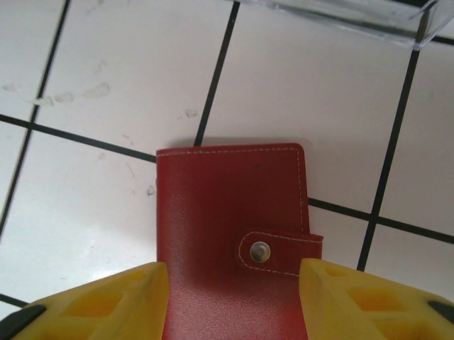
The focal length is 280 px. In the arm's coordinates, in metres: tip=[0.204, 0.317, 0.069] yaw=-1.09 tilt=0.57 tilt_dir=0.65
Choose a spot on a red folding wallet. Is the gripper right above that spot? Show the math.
Red folding wallet: at (228, 198)
Going straight down, the gripper lands at: (241, 253)
Gap right in the image ≈ -0.007 m
Gap up in the image ≈ 0.026 m
Image right, in the arm's axes = (cos(yaw), sin(yaw)) = (cos(-1.09), sin(-1.09)) = (0.462, -0.887)
Image up, in the arm's axes = (-sin(yaw), cos(yaw)) = (0.887, 0.462)
Move = gap right × image right + gap up × image up = -0.007 × (0.462, -0.887) + 0.026 × (0.887, 0.462) = (0.020, 0.018) m
Goal = tip + move = (0.204, 0.317) + (0.020, 0.018) = (0.224, 0.335) m
Length of the move = √(0.020² + 0.018²) = 0.027 m
Lined up (within 0.02 m)? 0.027 ≥ 0.02, so no
